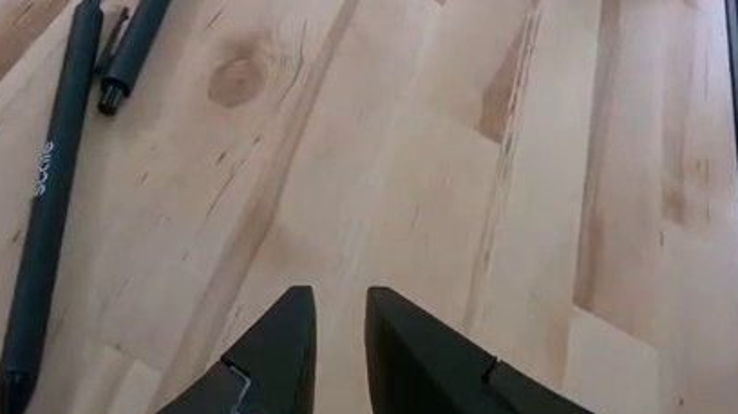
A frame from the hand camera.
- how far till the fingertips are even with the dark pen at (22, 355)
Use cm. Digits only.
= 3.3
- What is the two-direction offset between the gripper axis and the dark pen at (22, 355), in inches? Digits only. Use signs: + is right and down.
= [-3.2, 1.2]
